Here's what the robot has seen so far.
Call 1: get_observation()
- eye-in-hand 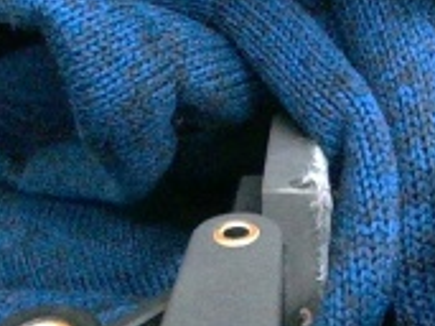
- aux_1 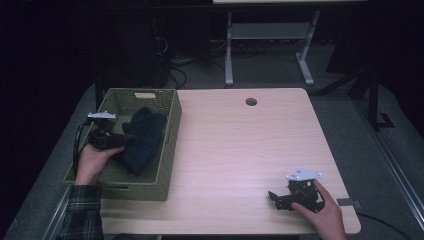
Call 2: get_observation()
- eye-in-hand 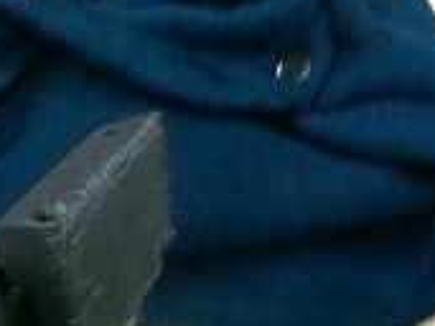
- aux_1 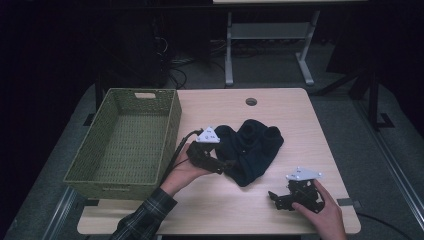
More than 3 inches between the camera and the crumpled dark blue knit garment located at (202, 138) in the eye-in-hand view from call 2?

yes

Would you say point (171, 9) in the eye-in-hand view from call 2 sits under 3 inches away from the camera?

no

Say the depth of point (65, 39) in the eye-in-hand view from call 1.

Approximately 3.3 inches.

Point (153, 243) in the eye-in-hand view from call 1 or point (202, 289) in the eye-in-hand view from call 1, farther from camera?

Farther: point (153, 243) in the eye-in-hand view from call 1

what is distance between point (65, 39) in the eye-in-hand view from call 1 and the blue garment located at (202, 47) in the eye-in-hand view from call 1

My estimate is 0.8 inches.

